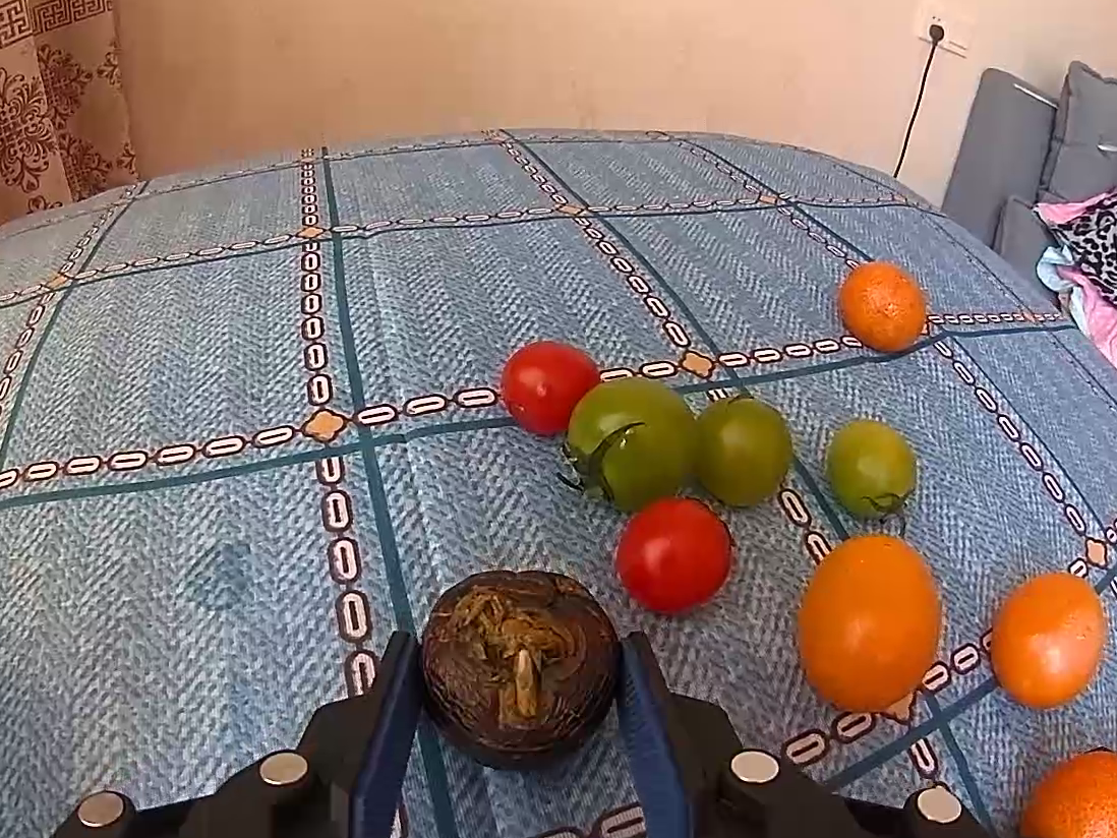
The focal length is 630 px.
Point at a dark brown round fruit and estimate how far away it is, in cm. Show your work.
Position in the image: (518, 652)
Edge pixels: (423, 670), (616, 670)
Apparent span = 616 - 423 = 193 px
Physical span: about 3.5 cm
Distance from the camera = focal length * physical span / apparent span = 630 * 3.5 / 193 = 11.4 cm
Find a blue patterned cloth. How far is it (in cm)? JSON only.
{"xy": [139, 464], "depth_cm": 16.4}
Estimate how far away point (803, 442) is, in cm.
18.9
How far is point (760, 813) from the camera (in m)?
0.071
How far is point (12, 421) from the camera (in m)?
0.167
